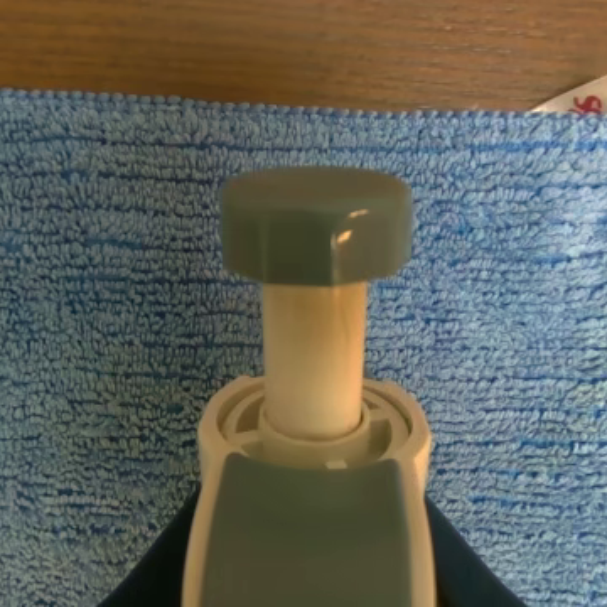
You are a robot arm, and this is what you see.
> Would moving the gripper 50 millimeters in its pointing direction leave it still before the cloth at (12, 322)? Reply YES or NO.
NO
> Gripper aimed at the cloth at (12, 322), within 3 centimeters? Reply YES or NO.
NO
